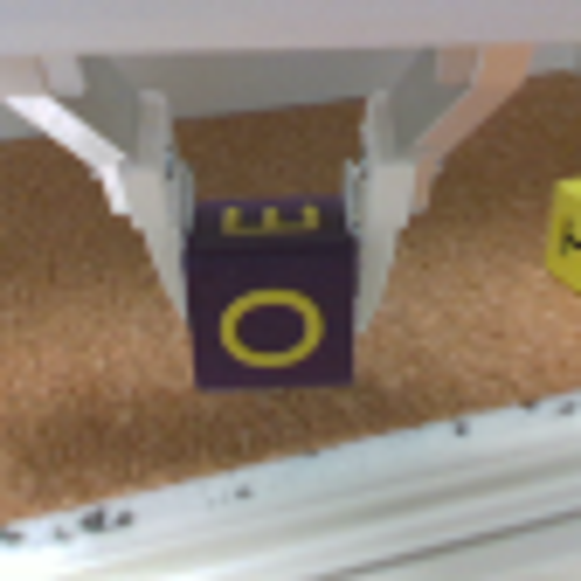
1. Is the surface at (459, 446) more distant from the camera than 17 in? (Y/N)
N
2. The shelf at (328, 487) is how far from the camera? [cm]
19.5 cm
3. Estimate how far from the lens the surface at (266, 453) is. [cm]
19.4 cm
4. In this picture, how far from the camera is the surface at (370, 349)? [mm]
232 mm
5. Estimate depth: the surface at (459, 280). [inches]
10.5 in
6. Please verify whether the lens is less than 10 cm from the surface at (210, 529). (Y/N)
N
